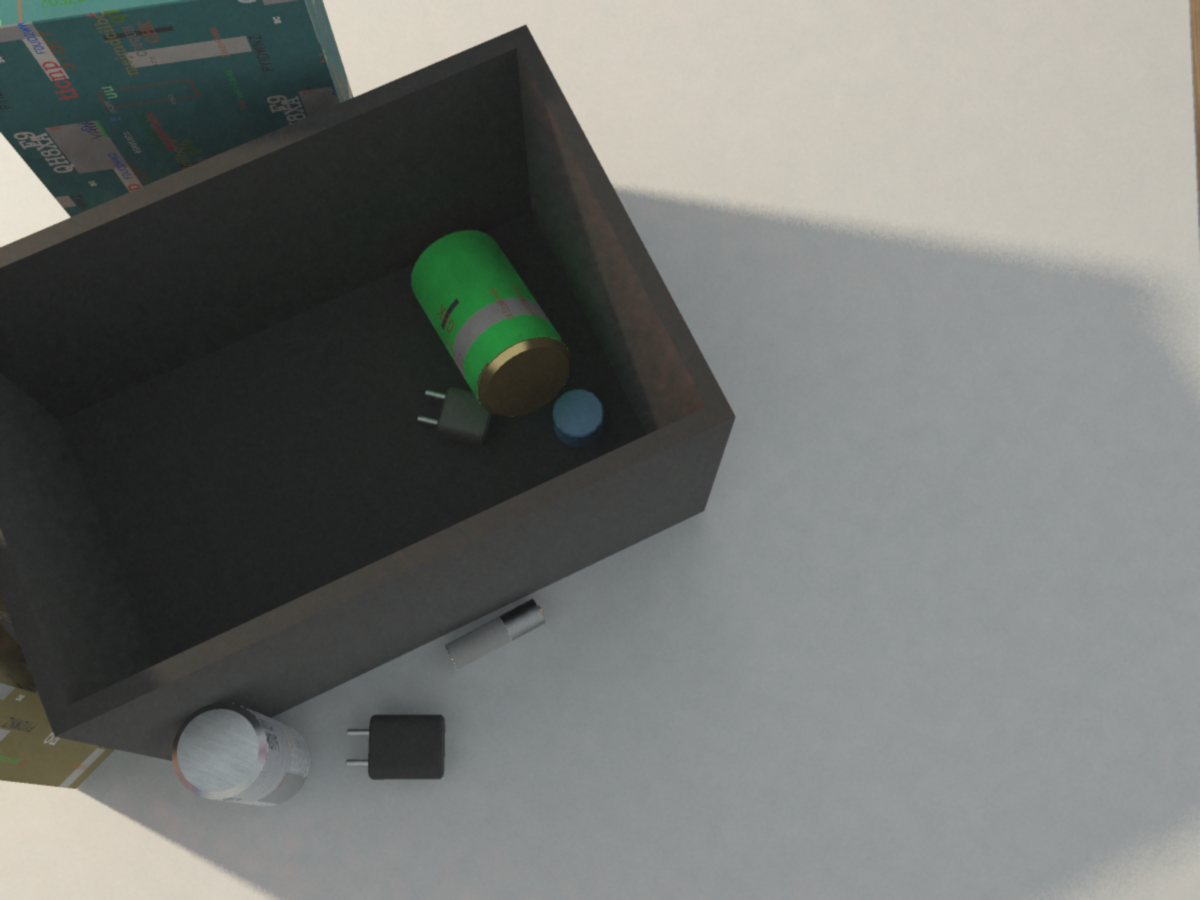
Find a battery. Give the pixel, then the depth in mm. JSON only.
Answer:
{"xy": [495, 633], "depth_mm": 926}

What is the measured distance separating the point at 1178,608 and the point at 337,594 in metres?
0.565

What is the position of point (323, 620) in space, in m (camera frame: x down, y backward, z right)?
(0.089, -0.747, -0.144)

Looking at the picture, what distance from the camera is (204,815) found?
0.913 metres

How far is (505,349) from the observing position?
885 mm

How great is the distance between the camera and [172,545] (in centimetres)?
95.6

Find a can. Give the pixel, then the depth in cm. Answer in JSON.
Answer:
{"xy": [490, 323], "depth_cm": 89.9}

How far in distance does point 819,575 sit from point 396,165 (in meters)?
0.382

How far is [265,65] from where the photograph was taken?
2.667 ft

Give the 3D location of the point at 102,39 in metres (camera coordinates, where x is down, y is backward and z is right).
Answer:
(-0.219, -0.764, -0.265)

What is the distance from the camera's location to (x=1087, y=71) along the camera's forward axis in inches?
41.67

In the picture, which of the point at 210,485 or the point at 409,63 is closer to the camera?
the point at 210,485

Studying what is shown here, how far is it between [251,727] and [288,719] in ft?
0.444

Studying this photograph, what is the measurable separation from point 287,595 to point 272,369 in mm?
159

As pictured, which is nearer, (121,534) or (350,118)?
(350,118)

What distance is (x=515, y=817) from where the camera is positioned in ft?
2.996

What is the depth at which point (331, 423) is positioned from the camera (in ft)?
3.214

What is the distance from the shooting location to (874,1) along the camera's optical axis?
3.521ft

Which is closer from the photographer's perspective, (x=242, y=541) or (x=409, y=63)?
(x=242, y=541)
